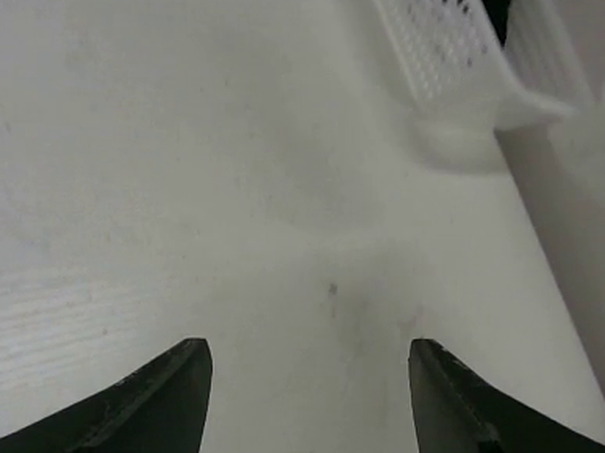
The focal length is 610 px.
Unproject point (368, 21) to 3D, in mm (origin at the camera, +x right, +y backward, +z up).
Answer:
(65, -611, 199)

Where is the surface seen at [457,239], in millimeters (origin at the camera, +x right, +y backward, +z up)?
(144, -563, -13)

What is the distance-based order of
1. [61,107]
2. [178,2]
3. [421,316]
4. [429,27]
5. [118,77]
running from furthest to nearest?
[429,27]
[421,316]
[178,2]
[118,77]
[61,107]

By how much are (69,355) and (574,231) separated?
24.72 inches

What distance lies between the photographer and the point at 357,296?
433mm

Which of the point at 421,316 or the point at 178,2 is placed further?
the point at 421,316

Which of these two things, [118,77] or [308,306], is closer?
[118,77]

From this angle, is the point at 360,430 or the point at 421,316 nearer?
the point at 360,430

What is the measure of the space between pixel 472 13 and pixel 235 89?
0.793 feet

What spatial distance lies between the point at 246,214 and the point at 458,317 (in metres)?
0.226

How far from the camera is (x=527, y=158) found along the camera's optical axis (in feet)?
2.502

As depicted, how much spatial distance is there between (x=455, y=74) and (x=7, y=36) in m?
0.383

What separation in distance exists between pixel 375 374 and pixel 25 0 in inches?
12.08

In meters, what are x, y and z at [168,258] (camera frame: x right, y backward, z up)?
(-0.073, -0.337, -0.018)

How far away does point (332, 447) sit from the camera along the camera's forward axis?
0.360 metres

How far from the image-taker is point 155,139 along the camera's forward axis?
14.42 inches

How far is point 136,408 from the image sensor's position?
0.097 m

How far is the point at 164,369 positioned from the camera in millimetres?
118

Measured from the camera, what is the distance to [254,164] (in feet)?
1.361

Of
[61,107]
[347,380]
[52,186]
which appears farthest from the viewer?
[347,380]

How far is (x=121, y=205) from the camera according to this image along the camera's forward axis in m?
0.330

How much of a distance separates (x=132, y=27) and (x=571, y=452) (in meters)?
0.378

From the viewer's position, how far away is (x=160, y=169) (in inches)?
14.11
